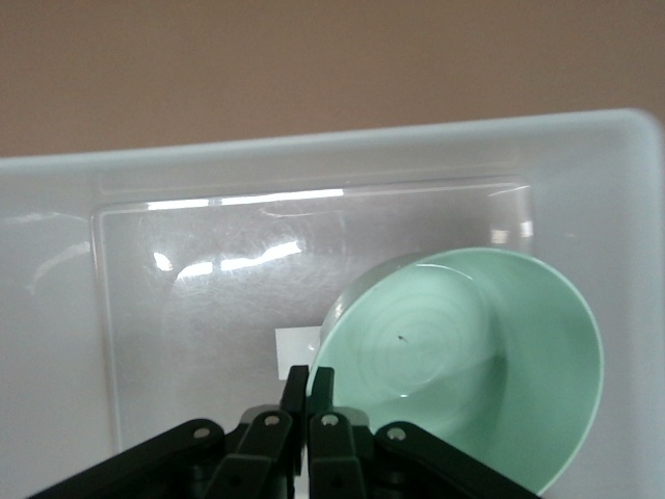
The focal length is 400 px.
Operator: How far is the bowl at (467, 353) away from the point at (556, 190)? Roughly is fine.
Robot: 12 cm
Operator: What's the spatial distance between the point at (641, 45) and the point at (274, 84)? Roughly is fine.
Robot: 24 cm
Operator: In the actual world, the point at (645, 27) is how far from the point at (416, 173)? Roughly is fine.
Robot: 18 cm
